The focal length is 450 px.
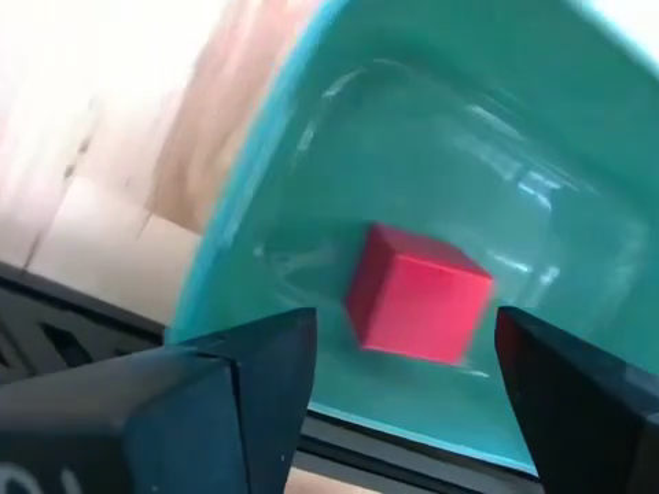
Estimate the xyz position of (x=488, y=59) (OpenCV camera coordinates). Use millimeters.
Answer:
(46, -54, 124)

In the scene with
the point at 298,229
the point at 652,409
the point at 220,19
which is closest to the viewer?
the point at 652,409

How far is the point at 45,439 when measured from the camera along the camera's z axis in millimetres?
37

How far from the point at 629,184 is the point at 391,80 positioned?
0.312ft

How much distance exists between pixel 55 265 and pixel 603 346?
199 millimetres

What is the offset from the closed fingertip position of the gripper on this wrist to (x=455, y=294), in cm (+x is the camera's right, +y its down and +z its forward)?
(1.5, -0.7, 1.3)

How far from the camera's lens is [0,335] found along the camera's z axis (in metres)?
0.12

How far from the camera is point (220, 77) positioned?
12.3 centimetres

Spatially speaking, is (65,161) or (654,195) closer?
(65,161)

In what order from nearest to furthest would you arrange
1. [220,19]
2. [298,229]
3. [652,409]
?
[652,409]
[220,19]
[298,229]

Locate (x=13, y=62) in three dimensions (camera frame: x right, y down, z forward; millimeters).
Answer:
(-77, -45, 115)

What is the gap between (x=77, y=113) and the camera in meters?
0.12

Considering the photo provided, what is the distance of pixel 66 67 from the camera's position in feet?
0.38

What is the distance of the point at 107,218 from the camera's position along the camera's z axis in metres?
0.13

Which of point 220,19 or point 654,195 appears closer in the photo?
point 220,19

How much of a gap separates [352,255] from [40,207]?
8.8 cm

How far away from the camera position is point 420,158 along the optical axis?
0.453 feet

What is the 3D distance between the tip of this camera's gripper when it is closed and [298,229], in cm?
5.0

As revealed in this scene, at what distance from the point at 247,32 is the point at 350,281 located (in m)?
0.08

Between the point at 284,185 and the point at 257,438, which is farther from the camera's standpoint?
the point at 284,185

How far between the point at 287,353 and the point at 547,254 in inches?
4.59

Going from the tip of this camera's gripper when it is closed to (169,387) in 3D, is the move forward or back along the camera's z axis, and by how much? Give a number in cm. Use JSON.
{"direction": "back", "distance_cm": 5.7}

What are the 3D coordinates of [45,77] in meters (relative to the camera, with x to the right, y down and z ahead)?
(-0.070, -0.042, 0.117)

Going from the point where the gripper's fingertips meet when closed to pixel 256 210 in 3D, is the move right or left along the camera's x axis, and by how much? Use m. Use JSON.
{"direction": "left", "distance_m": 0.041}

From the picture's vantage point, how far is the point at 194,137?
12.7 centimetres

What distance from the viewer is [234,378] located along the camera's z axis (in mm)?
64
